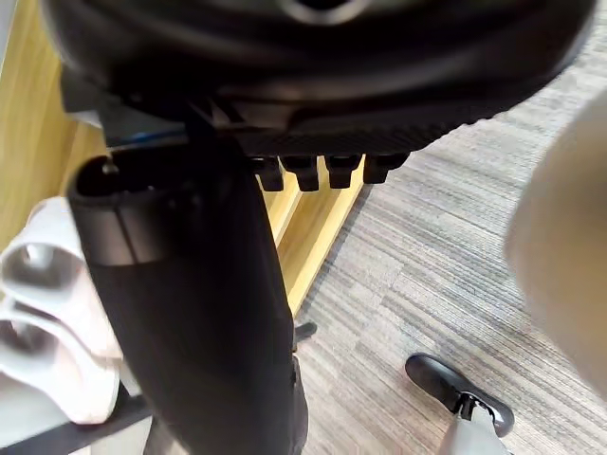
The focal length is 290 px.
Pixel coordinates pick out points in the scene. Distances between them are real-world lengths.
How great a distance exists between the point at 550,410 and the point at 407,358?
23.6cm

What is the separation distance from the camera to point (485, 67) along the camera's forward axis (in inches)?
1.74

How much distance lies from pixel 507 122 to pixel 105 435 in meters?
0.737

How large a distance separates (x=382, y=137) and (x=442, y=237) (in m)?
0.549

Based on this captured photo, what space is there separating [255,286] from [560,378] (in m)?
0.634

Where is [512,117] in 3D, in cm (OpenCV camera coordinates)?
(36.2, -20.2, 51.0)

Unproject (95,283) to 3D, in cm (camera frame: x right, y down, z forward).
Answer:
(-3.9, 1.0, 5.1)

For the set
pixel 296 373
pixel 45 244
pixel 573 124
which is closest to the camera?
pixel 296 373

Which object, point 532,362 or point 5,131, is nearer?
point 5,131

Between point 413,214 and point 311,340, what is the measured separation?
0.374 meters

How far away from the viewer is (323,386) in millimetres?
660

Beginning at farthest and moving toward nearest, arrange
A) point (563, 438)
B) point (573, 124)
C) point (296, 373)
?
1. point (563, 438)
2. point (573, 124)
3. point (296, 373)

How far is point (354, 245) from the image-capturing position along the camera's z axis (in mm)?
643

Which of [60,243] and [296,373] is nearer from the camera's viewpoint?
[296,373]

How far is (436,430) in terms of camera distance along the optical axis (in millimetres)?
544

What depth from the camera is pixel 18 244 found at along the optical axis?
26.2 centimetres

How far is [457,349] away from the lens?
535 mm

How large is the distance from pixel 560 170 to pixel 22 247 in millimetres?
422

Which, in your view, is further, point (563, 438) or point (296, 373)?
point (563, 438)

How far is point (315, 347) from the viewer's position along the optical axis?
0.675m

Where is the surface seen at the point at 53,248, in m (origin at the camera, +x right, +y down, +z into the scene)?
(-0.254, 0.019, 0.281)

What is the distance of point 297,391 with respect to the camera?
0.259ft

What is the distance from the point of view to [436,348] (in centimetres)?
55.3
